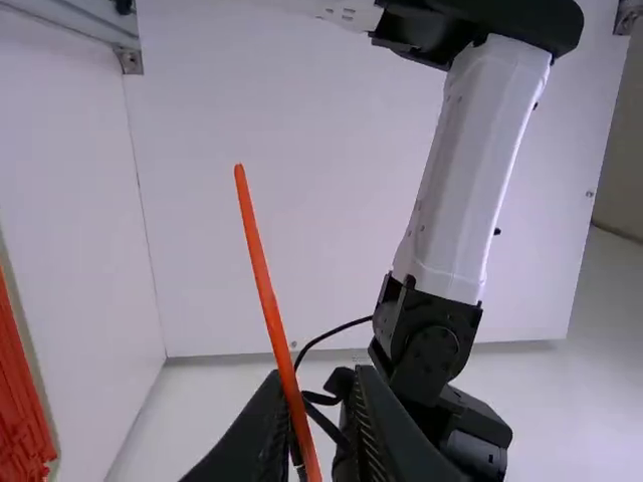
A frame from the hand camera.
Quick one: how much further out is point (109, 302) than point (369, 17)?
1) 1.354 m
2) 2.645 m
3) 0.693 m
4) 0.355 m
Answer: 4)
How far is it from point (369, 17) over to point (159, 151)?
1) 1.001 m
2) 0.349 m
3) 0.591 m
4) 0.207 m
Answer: 3)
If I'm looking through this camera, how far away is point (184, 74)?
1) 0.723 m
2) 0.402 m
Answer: 1)
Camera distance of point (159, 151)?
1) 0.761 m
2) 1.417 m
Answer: 1)
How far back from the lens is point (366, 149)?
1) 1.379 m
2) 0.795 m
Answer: 2)
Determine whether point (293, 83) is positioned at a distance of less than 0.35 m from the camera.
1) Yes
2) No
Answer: 2)
